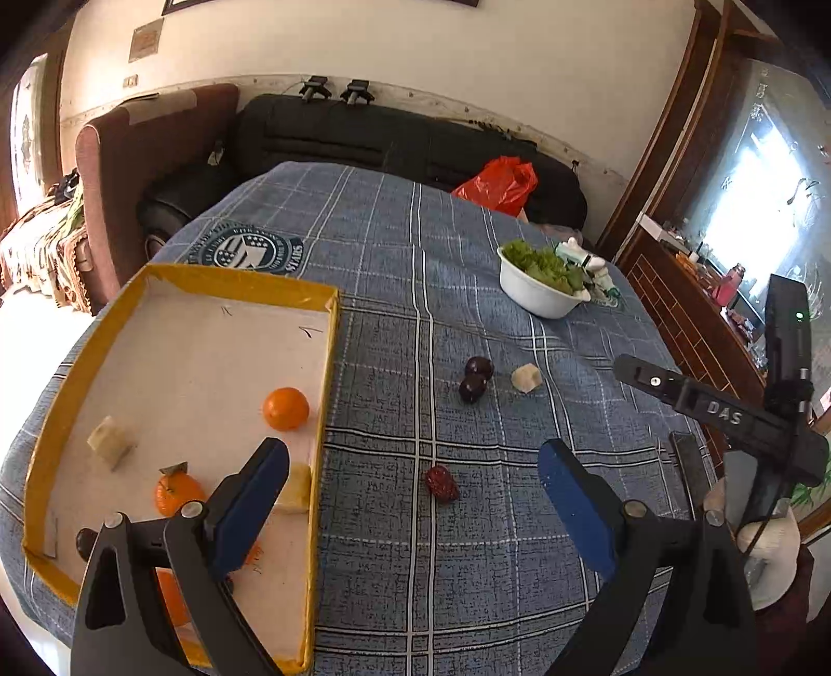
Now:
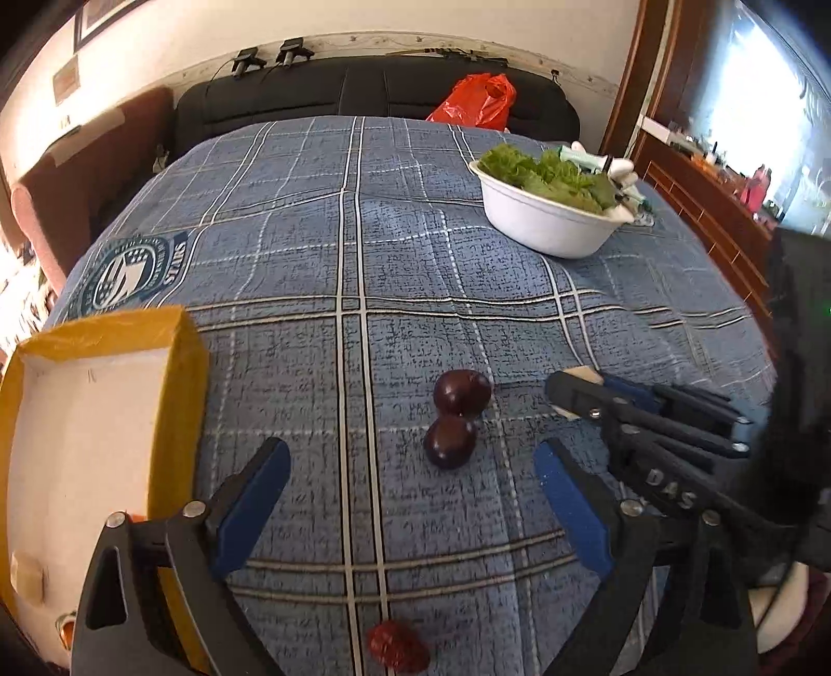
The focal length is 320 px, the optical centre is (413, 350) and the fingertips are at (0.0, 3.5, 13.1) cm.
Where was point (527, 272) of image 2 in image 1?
[518, 321]
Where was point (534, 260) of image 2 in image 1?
[524, 315]
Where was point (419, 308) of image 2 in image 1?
[459, 326]
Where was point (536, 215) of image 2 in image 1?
[529, 288]
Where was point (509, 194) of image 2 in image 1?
[515, 273]
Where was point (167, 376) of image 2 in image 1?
[334, 326]
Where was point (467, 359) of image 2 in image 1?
[483, 355]
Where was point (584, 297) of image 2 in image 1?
[549, 340]
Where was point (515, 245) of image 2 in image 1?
[514, 304]
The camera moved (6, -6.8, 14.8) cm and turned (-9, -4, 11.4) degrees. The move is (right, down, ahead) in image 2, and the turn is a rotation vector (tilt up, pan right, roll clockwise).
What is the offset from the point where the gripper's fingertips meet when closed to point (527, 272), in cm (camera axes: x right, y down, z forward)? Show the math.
Same point in image 1: (518, 321)
Lens distortion: small
Corrected for the turn = (518, 321) rotated by (9, 4, -11.4) degrees = (534, 244)
Disparity in y = 244 - 272 = -28 px
Pixels from centre = 244 - 350 = -106 px
Depth = (focal length × move down - pixels from centre × move ahead) / disparity = (320 × (-6.8) - (-106) × 14.8) / (-28) = (-2176 - (-1568.8)) / (-28) = -607.2 / (-28) = 21.7 cm
Right of the camera ≈ 8.3 cm
Down from the camera ≈ -5.6 cm
From the fingertips = (right, down, depth) - fingertips = (8.3, -5.6, 21.7) - (0.0, 3.5, 13.1) = (8.3, -9.1, 8.6) cm
Would the fingertips close on that exact spot? no
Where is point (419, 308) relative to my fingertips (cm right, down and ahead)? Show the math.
Same point in image 1: (459, 326)
Lens distortion: small
Corrected for the turn = (459, 326) rotated by (9, 4, -11.4) degrees = (473, 263)
Disparity in x = 473 - 419 = 54 px
Pixels from centre = 473 - 413 = 60 px
Depth = (focal length × move right - pixels from centre × move ahead) / disparity = (320 × 6 - 60 × 14.8) / 54 = (1920 - 888) / 54 = 1032 / 54 = 19.1 cm
Right of the camera = (x - centre x) × depth / focal length = (419 - 413) × 19.1 / 320 = 0.4 cm
Down from the camera = (y - centre y) × depth / focal length = (308 - 350) × 19.1 / 320 = -2.5 cm
From the fingertips = (right, down, depth) - fingertips = (0.4, -2.5, 19.1) - (0.0, 3.5, 13.1) = (0.4, -6.0, 6.0) cm
Would the fingertips close on that exact spot? no
